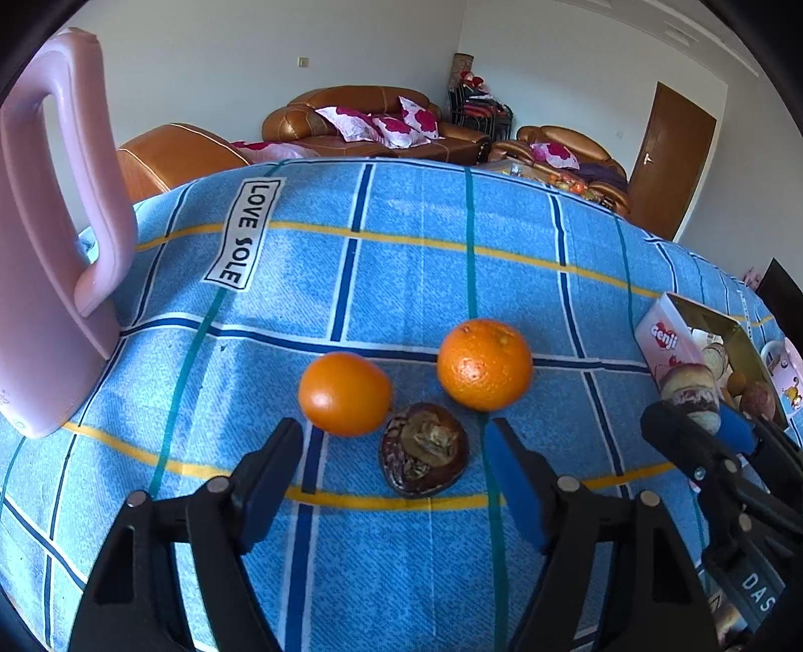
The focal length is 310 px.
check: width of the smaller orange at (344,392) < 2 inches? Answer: yes
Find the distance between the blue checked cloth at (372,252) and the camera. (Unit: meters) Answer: 0.189 meters
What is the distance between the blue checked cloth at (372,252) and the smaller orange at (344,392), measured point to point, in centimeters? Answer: 10.5 centimeters
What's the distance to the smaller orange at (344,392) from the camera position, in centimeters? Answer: 11.7 centimeters
